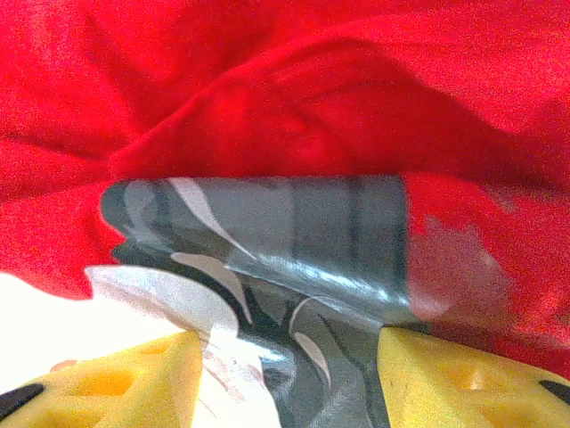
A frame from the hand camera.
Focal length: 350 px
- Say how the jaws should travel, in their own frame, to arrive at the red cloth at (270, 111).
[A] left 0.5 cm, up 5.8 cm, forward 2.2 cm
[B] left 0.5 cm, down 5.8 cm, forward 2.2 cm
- A
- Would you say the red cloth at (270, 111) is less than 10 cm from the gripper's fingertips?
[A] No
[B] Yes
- B
